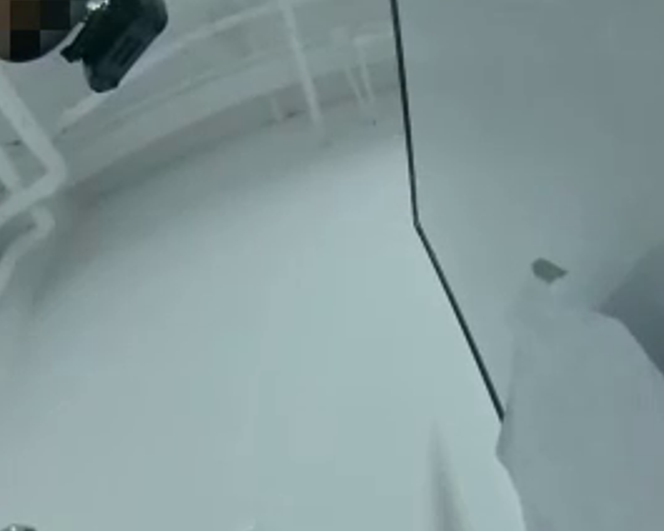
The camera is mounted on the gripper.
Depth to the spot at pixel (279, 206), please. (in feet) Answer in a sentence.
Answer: The picture puts the spot at pixel (279, 206) at a depth of 5.4 ft.
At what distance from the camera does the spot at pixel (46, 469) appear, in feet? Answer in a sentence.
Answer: Along the camera's viewing axis, the spot at pixel (46, 469) is 3.1 ft out.
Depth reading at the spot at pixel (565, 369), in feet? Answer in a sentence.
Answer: The distance from the camera to the spot at pixel (565, 369) comes out to 0.6 ft.
